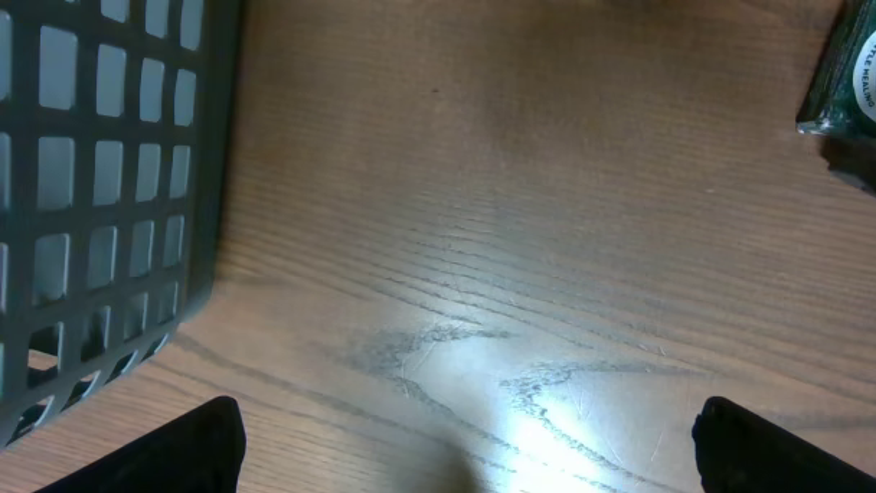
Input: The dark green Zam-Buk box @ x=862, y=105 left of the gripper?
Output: no
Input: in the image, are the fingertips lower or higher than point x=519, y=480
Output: higher
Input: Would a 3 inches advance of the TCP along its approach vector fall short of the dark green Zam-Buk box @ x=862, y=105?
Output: yes
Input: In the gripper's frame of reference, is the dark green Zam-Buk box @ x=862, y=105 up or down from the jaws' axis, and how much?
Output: up 1.7 inches
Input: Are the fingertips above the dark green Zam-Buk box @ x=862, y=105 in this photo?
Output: no
